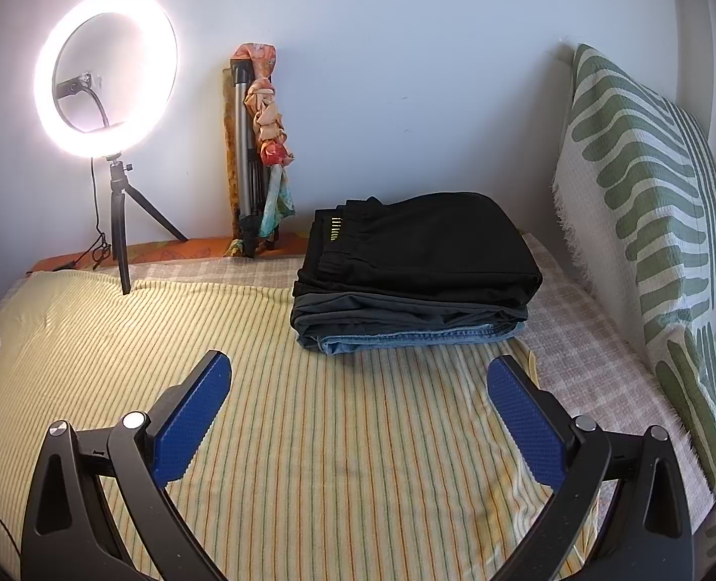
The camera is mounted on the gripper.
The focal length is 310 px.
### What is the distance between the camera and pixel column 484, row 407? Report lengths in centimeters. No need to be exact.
About 26 centimeters.

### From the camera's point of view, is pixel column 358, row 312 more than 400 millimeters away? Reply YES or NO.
NO.

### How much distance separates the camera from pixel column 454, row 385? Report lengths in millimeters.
About 280 millimeters.

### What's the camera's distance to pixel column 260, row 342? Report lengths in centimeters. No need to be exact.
About 33 centimeters.

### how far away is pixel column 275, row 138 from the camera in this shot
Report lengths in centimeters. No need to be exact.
About 37 centimeters.

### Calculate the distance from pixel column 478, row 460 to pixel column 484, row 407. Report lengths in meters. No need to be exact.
About 0.06 meters.

